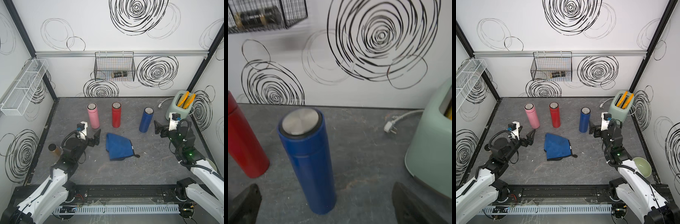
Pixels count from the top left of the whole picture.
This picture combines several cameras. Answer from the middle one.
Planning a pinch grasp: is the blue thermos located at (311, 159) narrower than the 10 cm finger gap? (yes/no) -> yes
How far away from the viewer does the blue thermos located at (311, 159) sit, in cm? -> 18.4 cm
